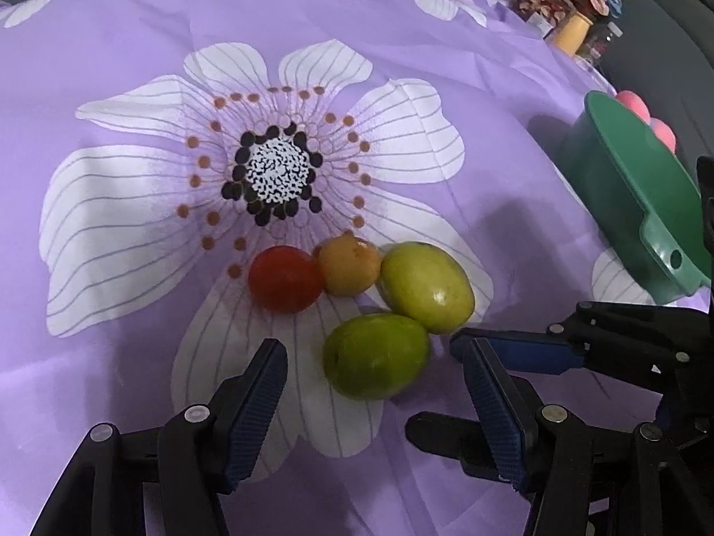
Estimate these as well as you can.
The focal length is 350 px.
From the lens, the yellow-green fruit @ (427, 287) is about 140 mm away.
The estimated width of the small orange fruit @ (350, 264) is 26 mm.
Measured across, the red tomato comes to 30 mm.
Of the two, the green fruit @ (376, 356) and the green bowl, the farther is the green bowl.
